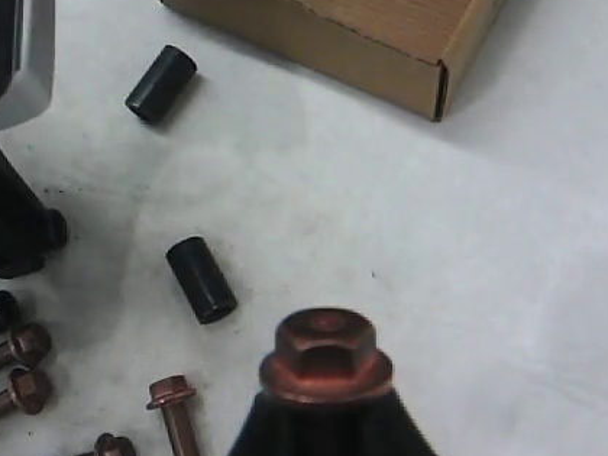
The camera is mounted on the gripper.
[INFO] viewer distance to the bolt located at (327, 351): 3.9 in
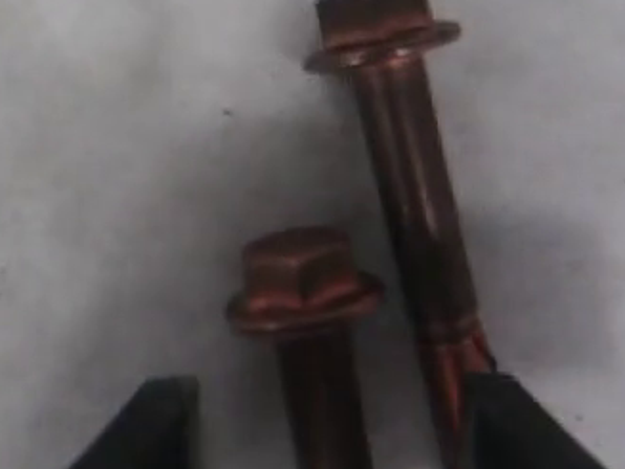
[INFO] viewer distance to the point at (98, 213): 5.1 in
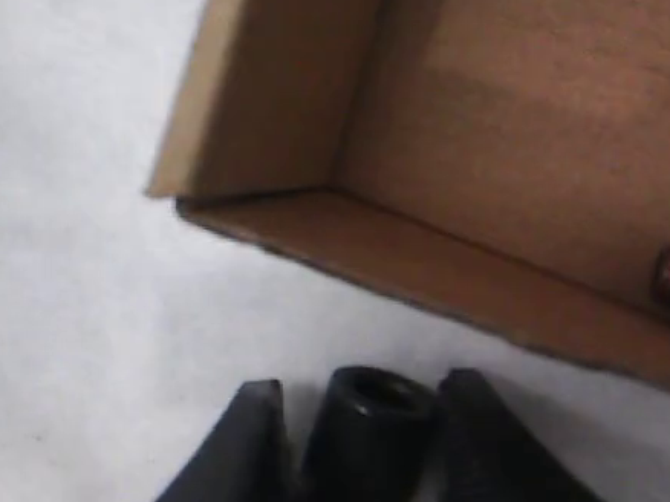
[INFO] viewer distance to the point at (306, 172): 4.0 in
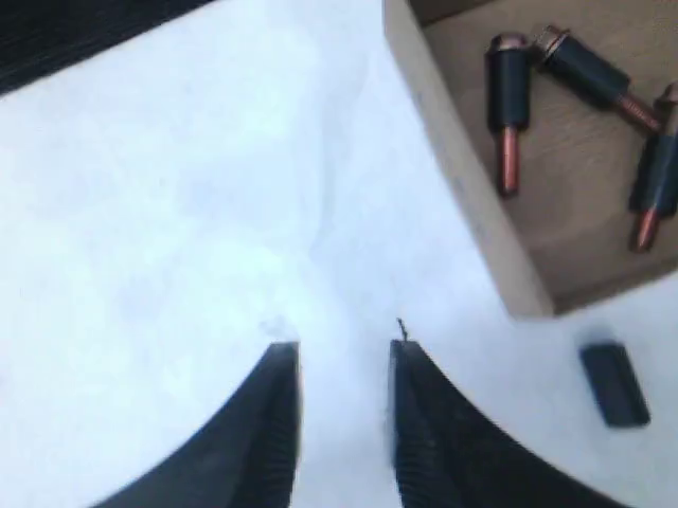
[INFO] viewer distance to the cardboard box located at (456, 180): 9.2 in
